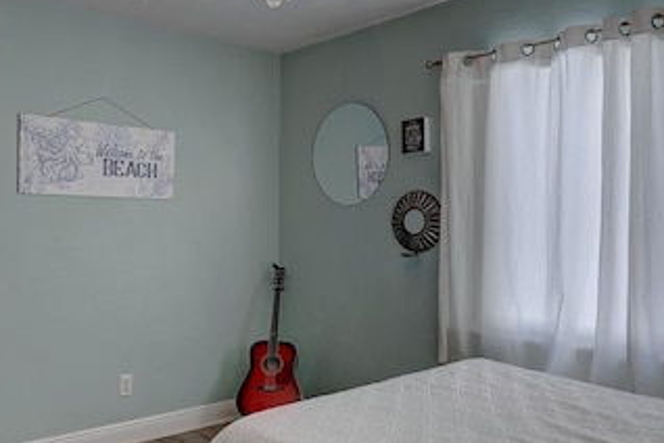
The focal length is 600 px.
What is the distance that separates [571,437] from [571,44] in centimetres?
164

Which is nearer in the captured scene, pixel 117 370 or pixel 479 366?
pixel 479 366

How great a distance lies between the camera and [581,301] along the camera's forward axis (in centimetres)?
274

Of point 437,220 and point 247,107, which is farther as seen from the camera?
point 247,107

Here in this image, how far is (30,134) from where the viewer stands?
9.59 feet

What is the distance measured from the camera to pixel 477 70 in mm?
3058

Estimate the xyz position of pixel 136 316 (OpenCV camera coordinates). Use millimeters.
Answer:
(-1147, 554, 3401)

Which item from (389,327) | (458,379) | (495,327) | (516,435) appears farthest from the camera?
(389,327)

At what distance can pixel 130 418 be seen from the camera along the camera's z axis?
335 cm

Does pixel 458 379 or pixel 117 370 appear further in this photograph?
pixel 117 370

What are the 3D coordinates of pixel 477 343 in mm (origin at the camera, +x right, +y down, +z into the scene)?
(676, 587, 3033)

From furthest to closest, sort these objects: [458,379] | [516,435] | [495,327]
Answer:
1. [495,327]
2. [458,379]
3. [516,435]

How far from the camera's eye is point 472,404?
2.18 metres

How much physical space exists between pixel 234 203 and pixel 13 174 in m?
1.42

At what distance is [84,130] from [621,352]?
274 cm

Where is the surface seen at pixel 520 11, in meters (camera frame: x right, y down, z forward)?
(0.86, -0.98, 2.97)

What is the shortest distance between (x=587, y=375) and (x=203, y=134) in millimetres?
2425

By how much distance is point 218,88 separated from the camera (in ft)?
12.4

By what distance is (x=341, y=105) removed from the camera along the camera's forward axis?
12.3 ft

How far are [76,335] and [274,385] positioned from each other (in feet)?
4.01

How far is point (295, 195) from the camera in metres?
4.06

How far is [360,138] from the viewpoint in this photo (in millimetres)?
3637

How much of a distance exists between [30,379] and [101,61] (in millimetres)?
1743
